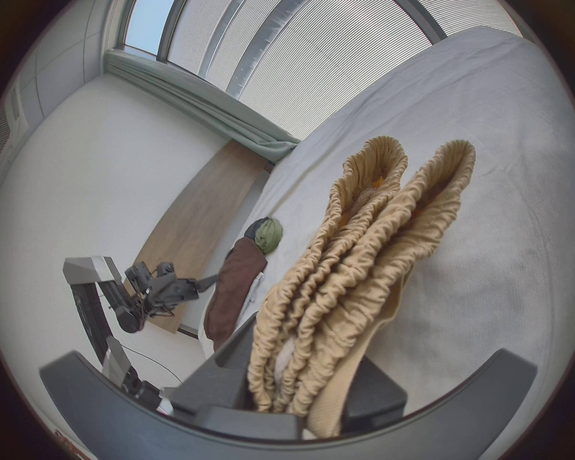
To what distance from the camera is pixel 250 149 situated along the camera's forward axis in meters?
1.207

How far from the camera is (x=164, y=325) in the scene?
63.3 cm

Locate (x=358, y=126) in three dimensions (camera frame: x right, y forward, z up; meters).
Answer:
(0.243, 0.441, 0.357)

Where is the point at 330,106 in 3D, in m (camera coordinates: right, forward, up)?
(0.309, 0.906, 0.885)

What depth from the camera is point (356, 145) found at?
37.8 cm

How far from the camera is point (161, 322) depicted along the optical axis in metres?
0.629

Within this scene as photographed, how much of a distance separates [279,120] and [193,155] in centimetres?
73.4

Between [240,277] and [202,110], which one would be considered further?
[202,110]

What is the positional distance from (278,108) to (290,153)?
0.365 m

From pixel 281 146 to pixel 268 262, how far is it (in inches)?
40.46

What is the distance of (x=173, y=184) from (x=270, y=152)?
77.5cm

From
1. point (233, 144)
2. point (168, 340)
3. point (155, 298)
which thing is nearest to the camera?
point (155, 298)

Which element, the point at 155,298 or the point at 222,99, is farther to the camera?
the point at 222,99

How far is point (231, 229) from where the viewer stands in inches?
40.45

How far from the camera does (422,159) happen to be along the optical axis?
0.186 m

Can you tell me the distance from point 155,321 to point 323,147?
3.996 feet

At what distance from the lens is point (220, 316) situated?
0.429 m

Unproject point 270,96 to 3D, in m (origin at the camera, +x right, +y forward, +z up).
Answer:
(-0.121, 0.930, 0.993)

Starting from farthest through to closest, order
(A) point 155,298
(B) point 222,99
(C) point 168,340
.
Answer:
(B) point 222,99
(C) point 168,340
(A) point 155,298

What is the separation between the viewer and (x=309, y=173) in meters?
0.554

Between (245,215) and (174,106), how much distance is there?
1240 mm

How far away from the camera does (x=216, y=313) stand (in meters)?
0.450

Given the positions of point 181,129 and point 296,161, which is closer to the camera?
point 296,161
